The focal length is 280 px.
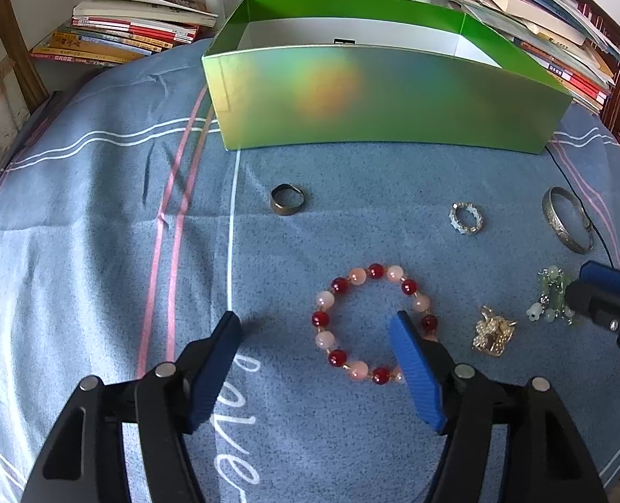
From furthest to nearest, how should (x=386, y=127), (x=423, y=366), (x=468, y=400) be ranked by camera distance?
(x=386, y=127), (x=423, y=366), (x=468, y=400)

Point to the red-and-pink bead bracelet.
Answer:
[373,324]

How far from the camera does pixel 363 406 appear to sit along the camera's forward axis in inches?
4.22

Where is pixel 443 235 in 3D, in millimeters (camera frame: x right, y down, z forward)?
(76, -9, 147)

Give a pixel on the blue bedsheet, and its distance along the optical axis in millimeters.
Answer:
[85,227], 147 millimeters

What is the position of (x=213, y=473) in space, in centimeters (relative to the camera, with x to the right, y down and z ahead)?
(-4.3, 9.9, 9.0)

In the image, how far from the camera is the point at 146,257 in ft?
0.47

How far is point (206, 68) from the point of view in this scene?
121 millimetres

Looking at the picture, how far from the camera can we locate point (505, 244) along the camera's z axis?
0.472 ft

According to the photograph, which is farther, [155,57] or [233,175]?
[155,57]

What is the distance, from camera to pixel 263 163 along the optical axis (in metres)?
0.17

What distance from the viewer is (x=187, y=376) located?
0.236 feet

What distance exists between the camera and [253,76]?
130 mm

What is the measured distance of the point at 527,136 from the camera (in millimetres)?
168

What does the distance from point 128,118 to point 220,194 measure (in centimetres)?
16.9

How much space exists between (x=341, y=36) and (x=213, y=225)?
0.28 meters

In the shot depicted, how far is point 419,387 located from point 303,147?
0.16 metres

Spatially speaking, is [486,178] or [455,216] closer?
[455,216]

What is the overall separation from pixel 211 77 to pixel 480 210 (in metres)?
0.18
